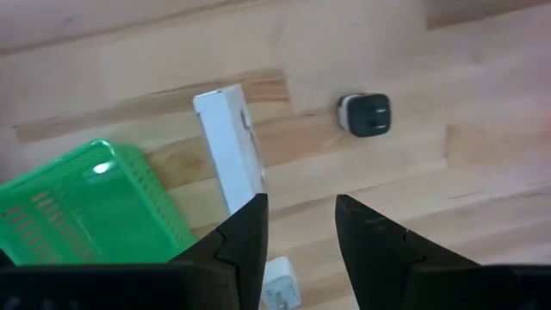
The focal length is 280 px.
* **alignment offset from the gripper's centerline to the black cube seen at (364, 115):** right 56 mm, up 12 mm
* **fingertip distance (the white box seen at (230, 162)):** 50 mm
* **end effector approach distance the black cube seen at (364, 115):** 117 mm
